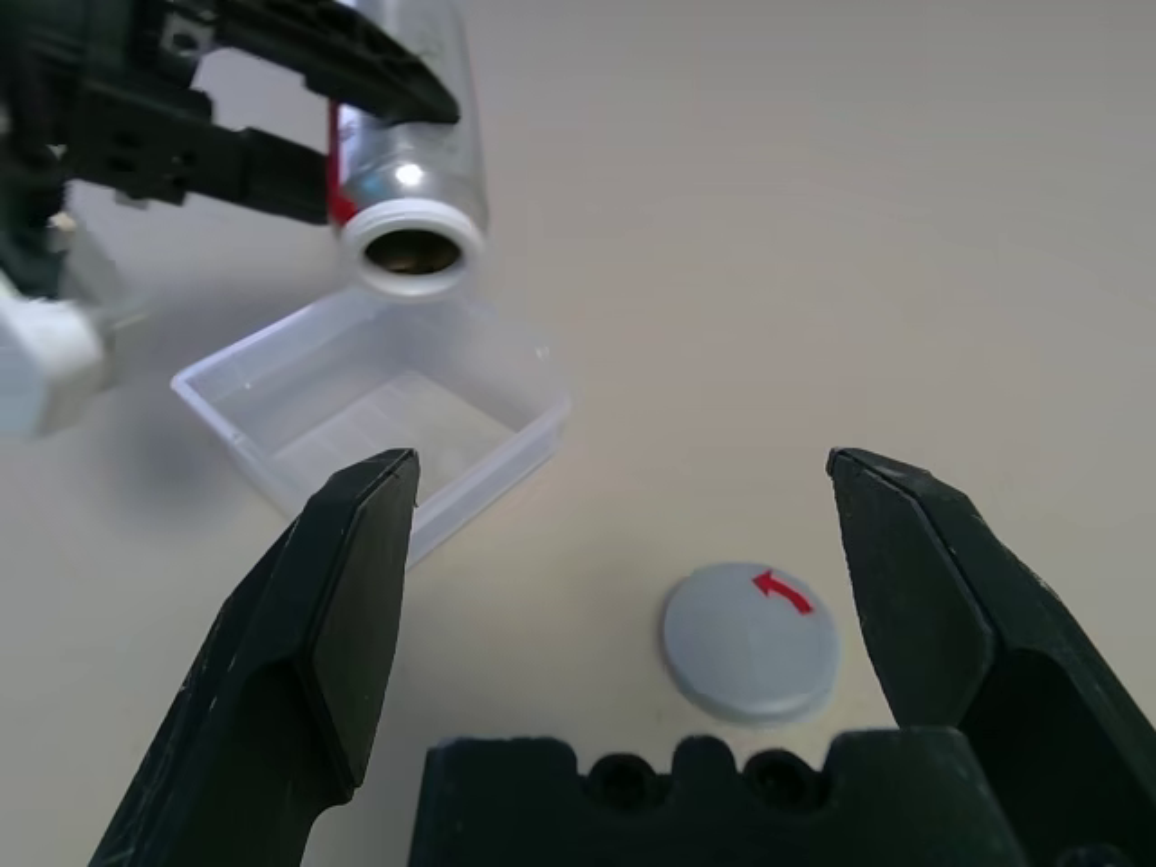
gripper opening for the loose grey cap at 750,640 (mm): 50
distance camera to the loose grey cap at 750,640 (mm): 198
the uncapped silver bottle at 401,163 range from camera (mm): 222
